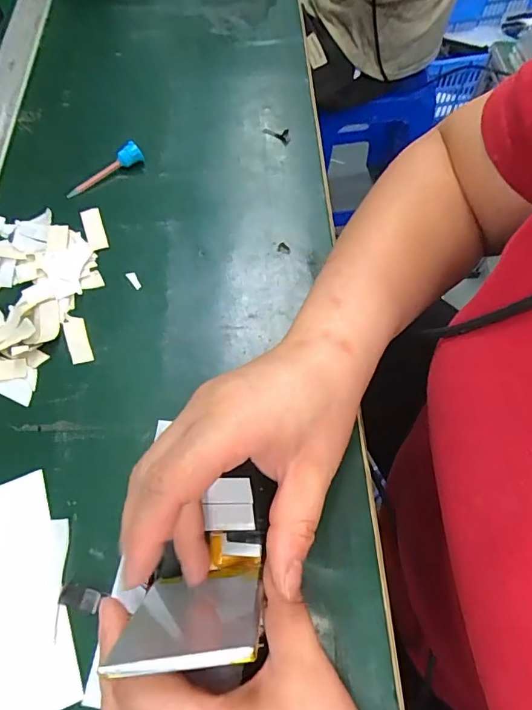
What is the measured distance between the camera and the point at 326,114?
912 mm

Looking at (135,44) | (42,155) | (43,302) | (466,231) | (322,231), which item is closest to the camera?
(466,231)

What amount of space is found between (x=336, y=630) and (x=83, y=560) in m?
0.154

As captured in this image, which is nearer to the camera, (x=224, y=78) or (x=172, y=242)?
(x=172, y=242)

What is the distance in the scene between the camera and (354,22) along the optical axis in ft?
2.779

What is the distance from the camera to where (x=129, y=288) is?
14.55 inches

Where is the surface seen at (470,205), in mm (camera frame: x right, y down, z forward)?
(130, -96, 296)

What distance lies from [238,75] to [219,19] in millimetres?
113

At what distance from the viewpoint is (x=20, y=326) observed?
0.338m

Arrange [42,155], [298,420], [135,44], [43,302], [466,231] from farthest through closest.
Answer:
[135,44] > [42,155] > [43,302] > [466,231] > [298,420]

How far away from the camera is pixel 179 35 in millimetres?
528

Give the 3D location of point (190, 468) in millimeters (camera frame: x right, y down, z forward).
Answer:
(-31, 46, 186)

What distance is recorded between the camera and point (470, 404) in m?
0.230

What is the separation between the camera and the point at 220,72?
48.5 cm

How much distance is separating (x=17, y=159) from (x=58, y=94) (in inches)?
3.58

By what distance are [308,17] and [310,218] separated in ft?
2.236

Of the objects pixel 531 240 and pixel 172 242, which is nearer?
pixel 531 240

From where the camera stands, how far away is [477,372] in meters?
0.231

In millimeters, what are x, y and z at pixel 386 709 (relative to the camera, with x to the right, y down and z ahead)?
(64, 188, 246)

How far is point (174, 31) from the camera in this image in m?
0.530

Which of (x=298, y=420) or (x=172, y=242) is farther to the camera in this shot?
(x=172, y=242)

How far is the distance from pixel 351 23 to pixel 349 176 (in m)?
0.611

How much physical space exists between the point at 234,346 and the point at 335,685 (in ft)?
0.698
